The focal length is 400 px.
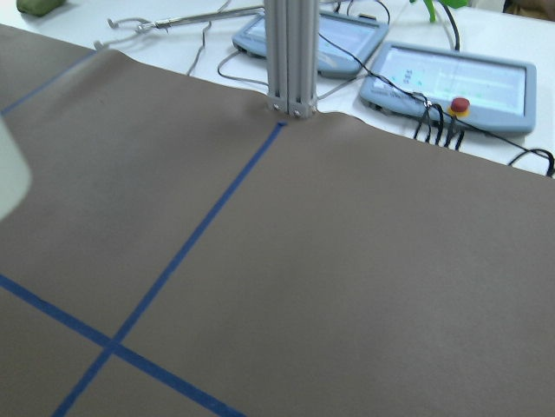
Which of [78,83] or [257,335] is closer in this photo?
[257,335]

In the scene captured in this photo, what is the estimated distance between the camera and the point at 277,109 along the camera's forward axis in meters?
0.571

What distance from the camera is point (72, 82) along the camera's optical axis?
653 millimetres

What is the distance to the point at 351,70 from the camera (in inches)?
30.80

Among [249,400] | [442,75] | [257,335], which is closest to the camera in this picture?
[249,400]

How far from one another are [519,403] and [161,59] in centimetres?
87.1

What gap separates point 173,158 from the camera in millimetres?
526

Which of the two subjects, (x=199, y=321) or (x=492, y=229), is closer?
(x=199, y=321)

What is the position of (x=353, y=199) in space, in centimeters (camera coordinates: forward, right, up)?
(47.2, 8.8, 0.9)

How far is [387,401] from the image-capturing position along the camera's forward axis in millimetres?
328

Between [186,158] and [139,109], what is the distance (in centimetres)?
13.9

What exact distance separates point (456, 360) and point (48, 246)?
1.398ft

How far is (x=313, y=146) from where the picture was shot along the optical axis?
0.532 meters

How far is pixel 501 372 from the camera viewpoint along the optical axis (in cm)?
34.1

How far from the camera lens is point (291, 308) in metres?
0.384

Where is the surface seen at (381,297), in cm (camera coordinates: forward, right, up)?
(38.9, 10.0, -8.8)

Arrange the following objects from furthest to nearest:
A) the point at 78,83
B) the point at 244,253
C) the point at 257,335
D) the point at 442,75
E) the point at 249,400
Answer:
the point at 442,75 > the point at 78,83 > the point at 244,253 > the point at 257,335 > the point at 249,400

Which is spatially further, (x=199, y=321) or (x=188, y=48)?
(x=188, y=48)

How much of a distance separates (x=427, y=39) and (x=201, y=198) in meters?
0.704

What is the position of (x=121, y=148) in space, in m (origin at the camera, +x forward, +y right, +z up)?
(0.543, -0.212, 0.079)

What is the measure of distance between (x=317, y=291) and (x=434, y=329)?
0.112 metres

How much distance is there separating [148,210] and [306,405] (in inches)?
10.82

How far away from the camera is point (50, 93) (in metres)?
0.635
